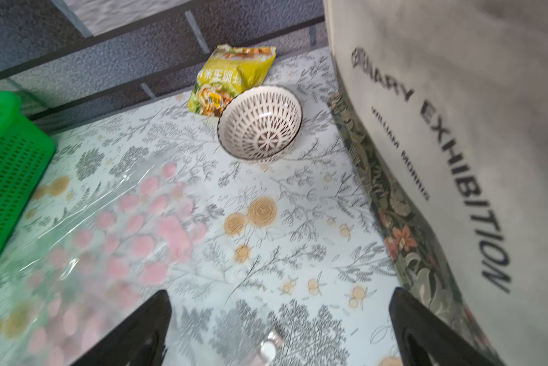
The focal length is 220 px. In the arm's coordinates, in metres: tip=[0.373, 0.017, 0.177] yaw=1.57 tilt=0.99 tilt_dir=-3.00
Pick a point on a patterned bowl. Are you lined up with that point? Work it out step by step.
Patterned bowl: at (260, 125)
Spot straight below the gripper: (313, 306)
Gap right in the image ≈ -0.062 m
Gap up in the image ≈ 0.225 m
Image right, in the arm's axes = (cos(yaw), sin(yaw)) = (cos(1.57), sin(1.57)) = (0.001, 1.000)
Image up, in the arm's axes = (-sin(yaw), cos(yaw)) = (-1.000, 0.001)
Move = gap right * image right + gap up * image up = -0.062 * (0.001, 1.000) + 0.225 * (-1.000, 0.001) = (-0.225, -0.062) m
Goal = tip + move = (0.373, 0.017) + (-0.225, -0.062) = (0.148, -0.045) m
Distance to move = sqrt((-0.225)^2 + (-0.062)^2) = 0.233 m
Lined up (within 0.02 m)? 0.233 >= 0.02, so no
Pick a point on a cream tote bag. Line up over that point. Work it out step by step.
Cream tote bag: at (471, 112)
Spot straight below the gripper: (313, 306)
Gap right in the image ≈ 0.087 m
Gap up in the image ≈ 0.065 m
Image right, in the arm's axes = (cos(yaw), sin(yaw)) = (cos(1.57), sin(1.57)) = (0.001, 1.000)
Image up, in the arm's axes = (-sin(yaw), cos(yaw)) = (-1.000, 0.001)
Move = gap right * image right + gap up * image up = 0.087 * (0.001, 1.000) + 0.065 * (-1.000, 0.001) = (-0.065, 0.087) m
Goal = tip + move = (0.373, 0.017) + (-0.065, 0.087) = (0.308, 0.104) m
Distance to move = sqrt((-0.065)^2 + 0.087^2) = 0.109 m
Already lined up (within 0.02 m)? 0.109 >= 0.02, so no
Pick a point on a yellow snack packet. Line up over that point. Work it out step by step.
Yellow snack packet: at (228, 75)
Spot straight below the gripper: (313, 306)
Gap right in the image ≈ -0.106 m
Gap up in the image ≈ 0.297 m
Image right, in the arm's axes = (cos(yaw), sin(yaw)) = (cos(1.57), sin(1.57)) = (0.001, 1.000)
Image up, in the arm's axes = (-sin(yaw), cos(yaw)) = (-1.000, 0.001)
Move = gap right * image right + gap up * image up = -0.106 * (0.001, 1.000) + 0.297 * (-1.000, 0.001) = (-0.297, -0.106) m
Goal = tip + move = (0.373, 0.017) + (-0.297, -0.106) = (0.076, -0.089) m
Distance to move = sqrt((-0.297)^2 + (-0.106)^2) = 0.315 m
Already lined up (within 0.02 m)? 0.315 >= 0.02, so no
